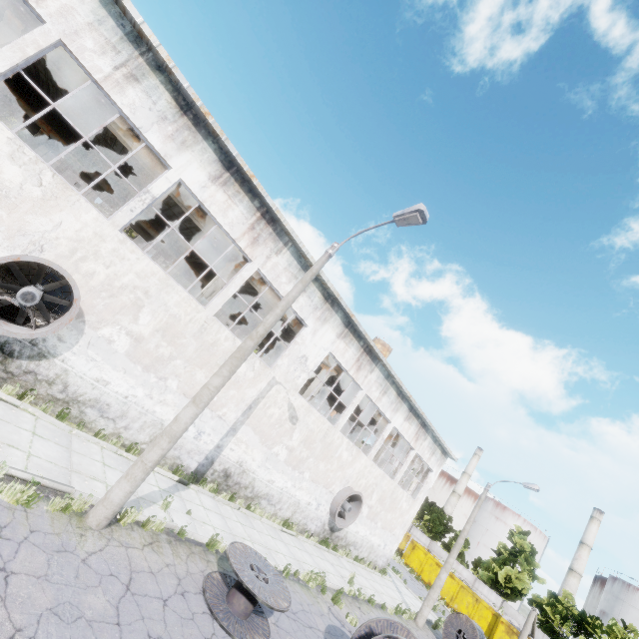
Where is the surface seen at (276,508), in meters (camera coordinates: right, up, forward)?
(-2.16, -9.42, 15.91)

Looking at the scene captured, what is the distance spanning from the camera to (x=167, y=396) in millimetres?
11719

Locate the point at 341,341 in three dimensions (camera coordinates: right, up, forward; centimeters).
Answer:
(116, -116, 1648)

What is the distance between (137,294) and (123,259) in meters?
1.17

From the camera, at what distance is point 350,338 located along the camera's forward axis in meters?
16.8

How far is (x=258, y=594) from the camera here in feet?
23.7

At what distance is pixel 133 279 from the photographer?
10.4 m

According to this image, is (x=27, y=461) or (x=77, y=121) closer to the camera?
(x=27, y=461)

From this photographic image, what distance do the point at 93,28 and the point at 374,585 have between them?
27.3 metres

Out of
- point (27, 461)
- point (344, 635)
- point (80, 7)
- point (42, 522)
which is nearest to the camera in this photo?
point (42, 522)

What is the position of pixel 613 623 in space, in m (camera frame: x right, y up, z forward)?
(28.00, -28.95, 30.42)

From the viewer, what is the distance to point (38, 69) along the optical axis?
1717cm

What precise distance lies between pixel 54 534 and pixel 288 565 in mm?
9252

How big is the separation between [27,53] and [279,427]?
48.5 feet

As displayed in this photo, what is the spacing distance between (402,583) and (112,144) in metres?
36.9

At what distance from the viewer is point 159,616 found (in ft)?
19.8

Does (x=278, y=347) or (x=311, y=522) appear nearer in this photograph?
(x=311, y=522)

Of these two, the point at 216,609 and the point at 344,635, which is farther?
the point at 344,635

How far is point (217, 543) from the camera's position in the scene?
30.9 ft

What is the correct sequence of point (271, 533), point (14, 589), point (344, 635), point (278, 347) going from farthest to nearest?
1. point (278, 347)
2. point (271, 533)
3. point (344, 635)
4. point (14, 589)

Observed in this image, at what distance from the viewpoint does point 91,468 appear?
8.63 metres

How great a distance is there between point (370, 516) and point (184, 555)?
16061mm

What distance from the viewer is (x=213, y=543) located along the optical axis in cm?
940
